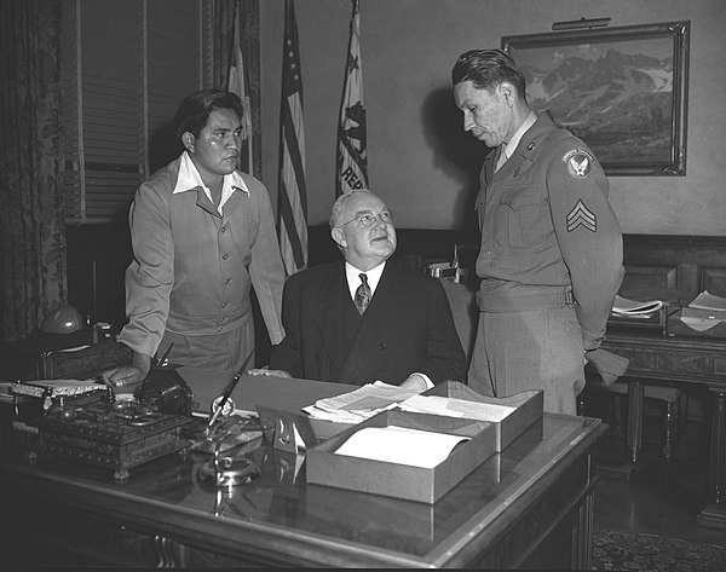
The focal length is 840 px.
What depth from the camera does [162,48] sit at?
228 inches

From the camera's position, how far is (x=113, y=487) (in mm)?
1605

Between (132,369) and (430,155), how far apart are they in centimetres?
393

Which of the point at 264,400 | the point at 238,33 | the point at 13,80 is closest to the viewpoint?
the point at 264,400

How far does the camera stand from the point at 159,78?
18.9ft

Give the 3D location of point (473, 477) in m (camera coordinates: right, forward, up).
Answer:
(0.22, 1.65, -0.37)

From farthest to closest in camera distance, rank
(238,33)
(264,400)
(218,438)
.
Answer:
1. (238,33)
2. (264,400)
3. (218,438)

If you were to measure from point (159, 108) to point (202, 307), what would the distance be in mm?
3090

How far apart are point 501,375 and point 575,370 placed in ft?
0.76

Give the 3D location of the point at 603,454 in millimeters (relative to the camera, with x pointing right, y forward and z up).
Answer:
(1304, 4578, -913)

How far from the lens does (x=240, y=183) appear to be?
10.2 ft

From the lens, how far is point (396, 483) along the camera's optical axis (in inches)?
59.4

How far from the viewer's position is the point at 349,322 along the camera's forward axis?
9.05ft

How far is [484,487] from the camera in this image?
1.59 meters

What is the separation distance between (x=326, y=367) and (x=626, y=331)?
5.04ft

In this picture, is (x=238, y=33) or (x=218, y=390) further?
(x=238, y=33)

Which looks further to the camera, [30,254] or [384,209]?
[30,254]

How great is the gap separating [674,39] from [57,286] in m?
3.89

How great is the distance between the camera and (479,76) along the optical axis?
8.48ft

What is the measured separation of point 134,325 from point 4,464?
3.31ft

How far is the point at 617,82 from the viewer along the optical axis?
17.4ft

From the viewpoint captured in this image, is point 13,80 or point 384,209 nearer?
point 384,209

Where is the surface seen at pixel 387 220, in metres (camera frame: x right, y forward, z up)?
(0.08, 2.75, 0.21)
